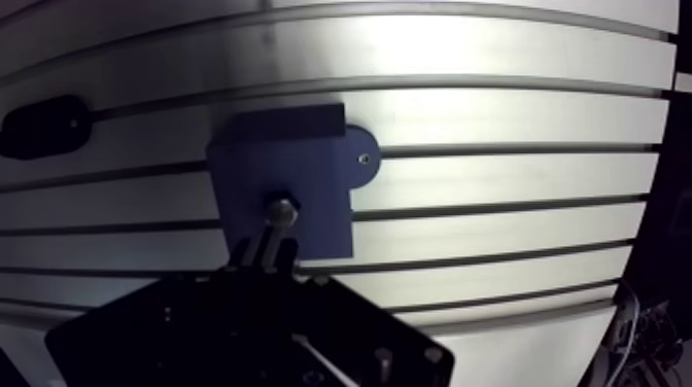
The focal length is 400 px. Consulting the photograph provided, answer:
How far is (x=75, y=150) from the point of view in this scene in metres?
0.267

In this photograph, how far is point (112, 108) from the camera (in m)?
0.260

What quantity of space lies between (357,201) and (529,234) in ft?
0.494

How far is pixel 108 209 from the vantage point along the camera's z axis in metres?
0.294

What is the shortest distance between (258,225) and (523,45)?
0.210 m

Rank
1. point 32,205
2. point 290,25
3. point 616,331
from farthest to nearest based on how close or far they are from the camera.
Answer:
point 616,331, point 32,205, point 290,25

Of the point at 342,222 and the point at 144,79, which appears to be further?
the point at 144,79

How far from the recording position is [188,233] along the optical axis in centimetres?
30.5

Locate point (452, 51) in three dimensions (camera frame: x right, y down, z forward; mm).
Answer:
(73, -100, 238)

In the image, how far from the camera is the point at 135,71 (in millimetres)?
241

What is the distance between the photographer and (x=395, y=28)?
9.12 inches

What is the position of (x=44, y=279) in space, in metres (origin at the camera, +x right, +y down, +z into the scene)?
(-0.324, 0.082, 0.335)

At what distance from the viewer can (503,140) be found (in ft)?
0.878

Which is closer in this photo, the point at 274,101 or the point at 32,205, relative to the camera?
the point at 274,101

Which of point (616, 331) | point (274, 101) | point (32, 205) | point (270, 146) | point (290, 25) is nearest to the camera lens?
point (270, 146)

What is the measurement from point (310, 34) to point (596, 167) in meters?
0.247

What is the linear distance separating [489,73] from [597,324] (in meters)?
0.302

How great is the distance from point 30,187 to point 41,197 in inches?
0.71

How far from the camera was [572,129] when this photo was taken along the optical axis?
26.2 cm

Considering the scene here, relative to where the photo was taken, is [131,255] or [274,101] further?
[131,255]

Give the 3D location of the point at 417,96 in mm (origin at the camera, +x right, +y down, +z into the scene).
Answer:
(51, -72, 254)

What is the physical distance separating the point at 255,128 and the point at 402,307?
216mm

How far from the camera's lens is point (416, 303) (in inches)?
13.39
